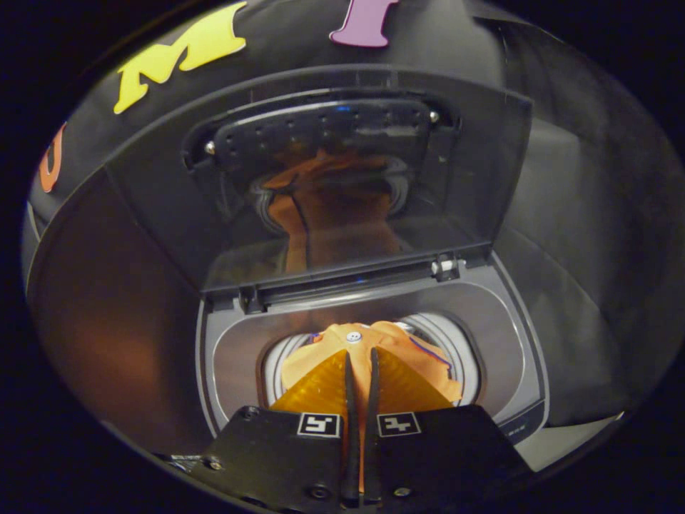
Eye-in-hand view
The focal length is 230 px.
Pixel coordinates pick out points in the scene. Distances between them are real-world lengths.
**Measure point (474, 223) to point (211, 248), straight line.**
approx. 27.7 cm

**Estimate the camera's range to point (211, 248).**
approx. 21.2 cm

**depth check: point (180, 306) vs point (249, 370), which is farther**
point (180, 306)

